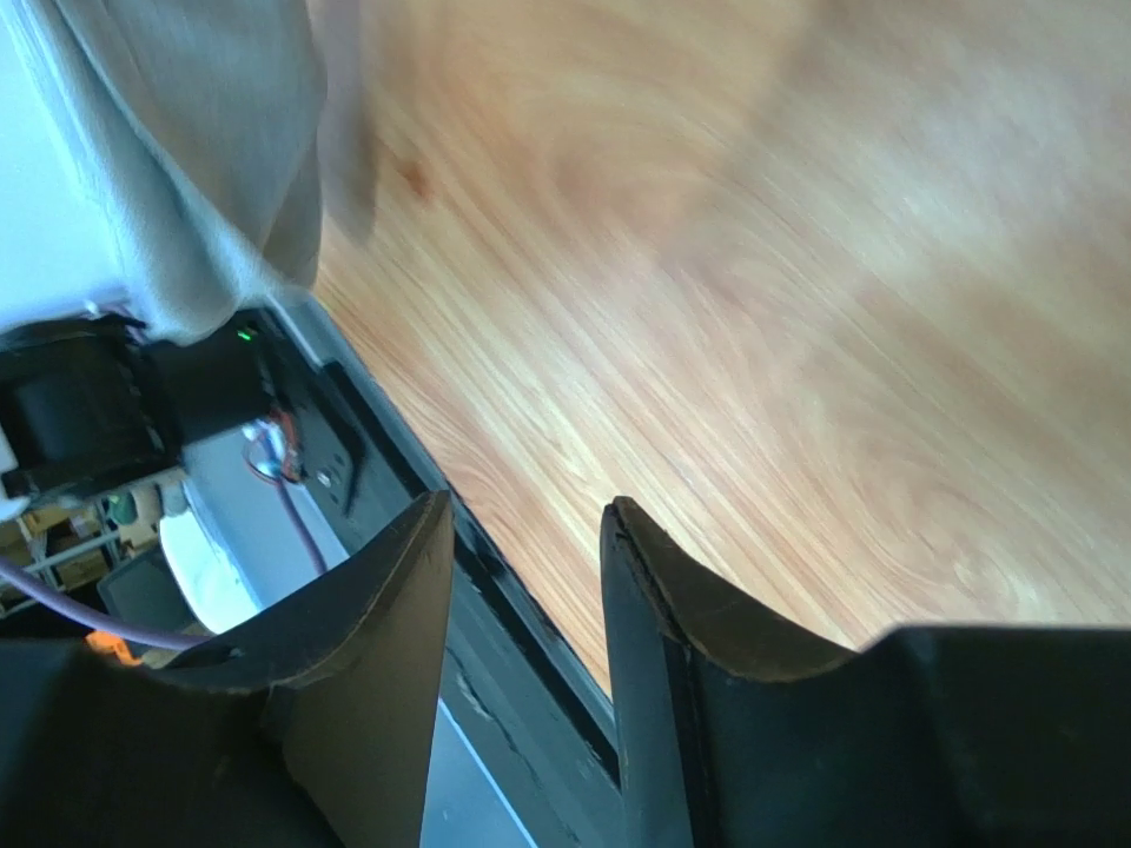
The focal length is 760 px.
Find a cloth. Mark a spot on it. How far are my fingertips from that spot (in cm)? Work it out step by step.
Where the fingertips would meet: pixel (521, 509), depth: about 14.9 cm
Cloth: pixel (182, 80), depth: about 21.7 cm
Forward = object depth - fingertip depth = 21.7 - 14.9 = 6.8 cm
Right of the fingertips: about -9.8 cm
Down from the fingertips: about -11.5 cm
Straight-line distance = sqrt(forward^2 + right^2 + down^2) = sqrt(6.8^2 + (-9.8)^2 + (-11.5)^2) = 16.6 cm
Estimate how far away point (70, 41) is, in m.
0.198
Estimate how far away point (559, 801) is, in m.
0.353
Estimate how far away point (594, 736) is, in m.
0.319
